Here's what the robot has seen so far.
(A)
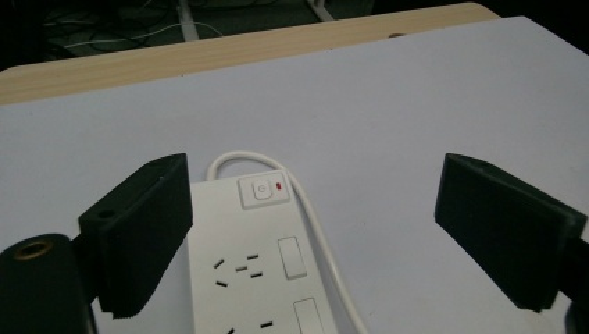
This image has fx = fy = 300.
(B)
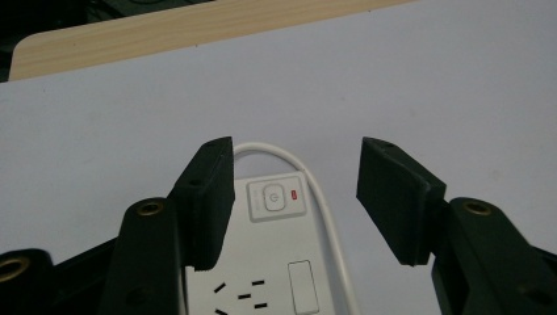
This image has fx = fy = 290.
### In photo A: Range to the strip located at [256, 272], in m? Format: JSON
{"estimate_m": 0.204}

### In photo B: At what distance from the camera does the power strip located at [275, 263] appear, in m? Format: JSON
{"estimate_m": 0.177}

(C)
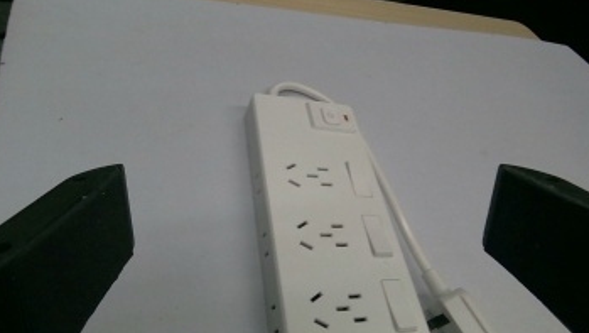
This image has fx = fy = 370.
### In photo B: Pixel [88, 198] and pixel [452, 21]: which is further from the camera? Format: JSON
{"estimate": "pixel [452, 21]"}

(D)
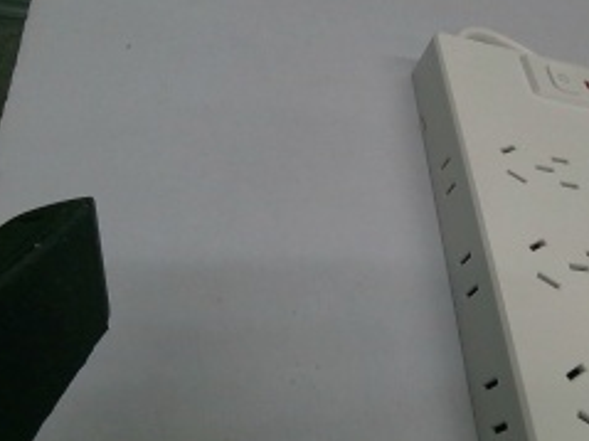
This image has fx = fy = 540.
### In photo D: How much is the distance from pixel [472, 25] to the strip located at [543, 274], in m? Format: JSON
{"estimate_m": 0.176}

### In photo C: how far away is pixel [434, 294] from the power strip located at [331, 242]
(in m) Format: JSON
{"estimate_m": 0.074}

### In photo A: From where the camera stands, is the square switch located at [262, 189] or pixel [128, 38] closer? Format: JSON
{"estimate": "square switch located at [262, 189]"}

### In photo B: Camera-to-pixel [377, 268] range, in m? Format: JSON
{"estimate_m": 0.197}

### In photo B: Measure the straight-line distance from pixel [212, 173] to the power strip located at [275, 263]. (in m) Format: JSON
{"estimate_m": 0.113}

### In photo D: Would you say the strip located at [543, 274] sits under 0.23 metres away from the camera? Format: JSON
{"estimate": true}

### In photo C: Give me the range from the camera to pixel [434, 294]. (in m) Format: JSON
{"estimate_m": 0.229}

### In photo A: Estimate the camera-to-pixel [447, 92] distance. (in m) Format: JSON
{"estimate_m": 0.372}

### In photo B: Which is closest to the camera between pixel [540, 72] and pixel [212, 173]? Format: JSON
{"estimate": "pixel [212, 173]"}

